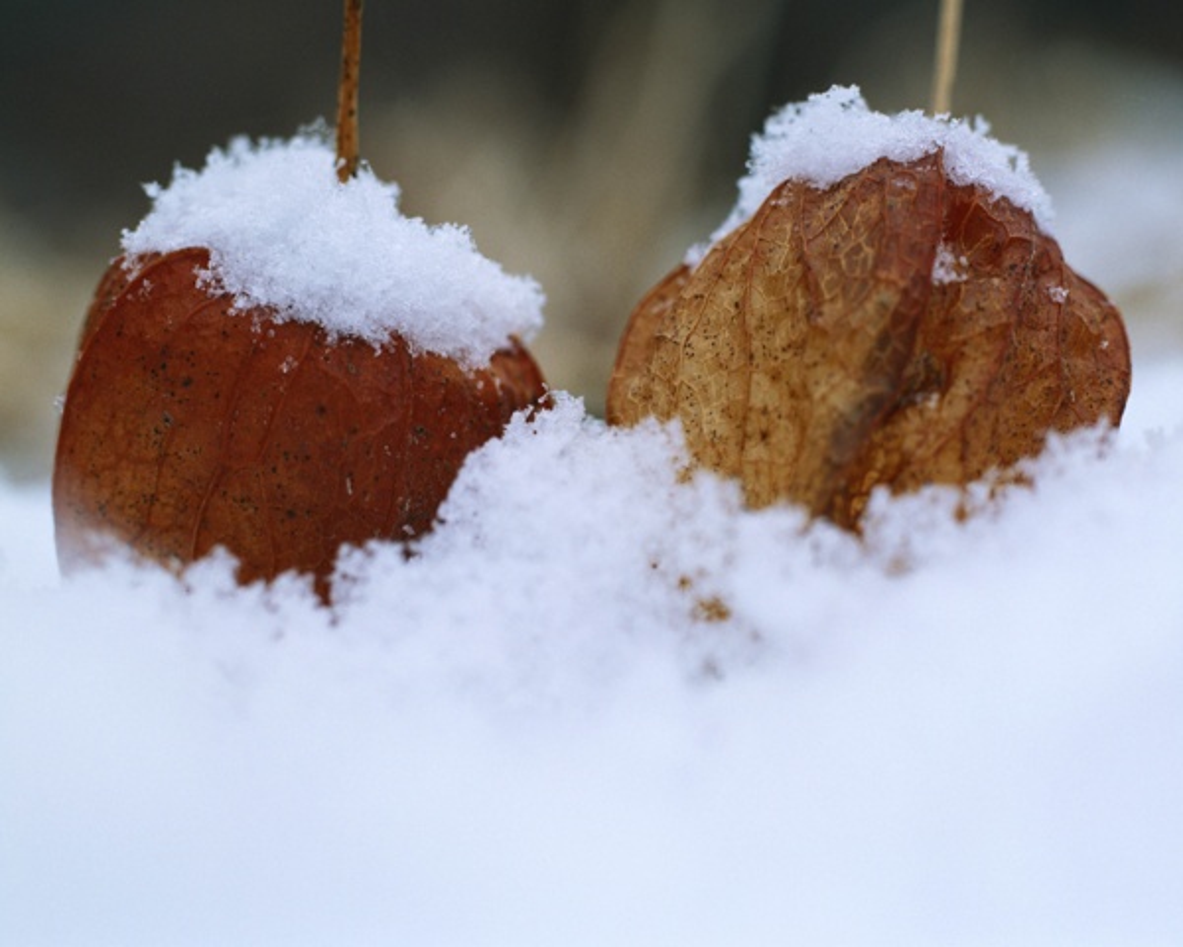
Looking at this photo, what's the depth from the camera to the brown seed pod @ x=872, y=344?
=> about 15.3 centimetres
